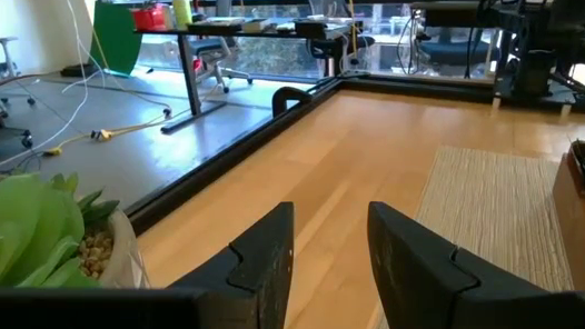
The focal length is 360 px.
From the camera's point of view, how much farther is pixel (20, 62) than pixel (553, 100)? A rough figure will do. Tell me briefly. 3.4 m farther.
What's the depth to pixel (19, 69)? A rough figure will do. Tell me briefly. About 4.0 m.
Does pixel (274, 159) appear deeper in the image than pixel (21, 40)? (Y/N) N.
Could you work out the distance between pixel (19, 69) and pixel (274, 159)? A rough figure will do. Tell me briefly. It comes to 4.7 m.
